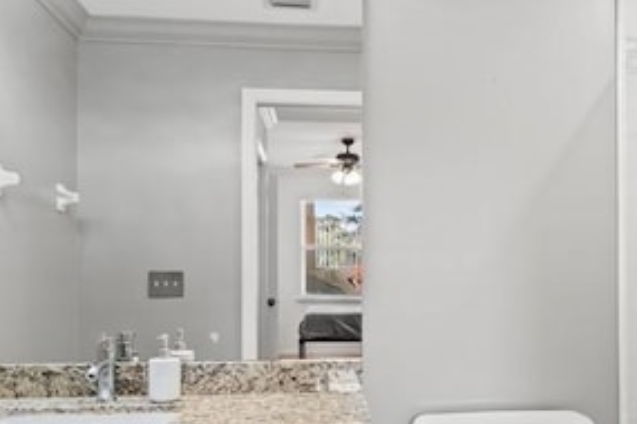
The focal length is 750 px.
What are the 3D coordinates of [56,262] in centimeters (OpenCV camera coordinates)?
(-68, 14, 203)

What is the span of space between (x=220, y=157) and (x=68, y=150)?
0.39 meters

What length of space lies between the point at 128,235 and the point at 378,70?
805 millimetres

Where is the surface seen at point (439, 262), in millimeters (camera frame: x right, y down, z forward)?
(332, 139, 2014)

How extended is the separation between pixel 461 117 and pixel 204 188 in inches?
28.5

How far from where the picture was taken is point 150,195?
206cm

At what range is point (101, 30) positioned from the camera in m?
2.09

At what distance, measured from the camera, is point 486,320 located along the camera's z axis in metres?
2.00

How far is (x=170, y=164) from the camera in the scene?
207cm

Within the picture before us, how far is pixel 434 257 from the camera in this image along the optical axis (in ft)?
6.61

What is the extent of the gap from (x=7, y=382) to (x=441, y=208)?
1.22 metres

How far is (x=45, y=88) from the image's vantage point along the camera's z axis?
6.83ft

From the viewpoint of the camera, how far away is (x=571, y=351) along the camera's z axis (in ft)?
6.53

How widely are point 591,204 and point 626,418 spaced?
61 cm

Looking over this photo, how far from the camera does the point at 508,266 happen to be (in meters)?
2.01

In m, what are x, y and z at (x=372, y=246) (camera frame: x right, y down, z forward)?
(0.15, 0.10, 2.02)

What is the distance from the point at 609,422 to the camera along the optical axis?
1.98 m

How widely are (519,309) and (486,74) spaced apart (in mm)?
650
